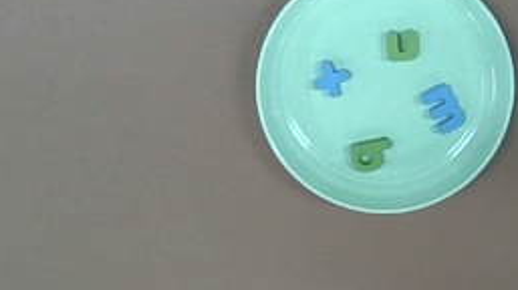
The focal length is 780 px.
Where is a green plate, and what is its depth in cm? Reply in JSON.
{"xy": [385, 71], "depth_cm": 62.3}
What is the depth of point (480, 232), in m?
0.65
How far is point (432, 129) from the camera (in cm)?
62.9
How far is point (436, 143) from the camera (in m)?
0.63
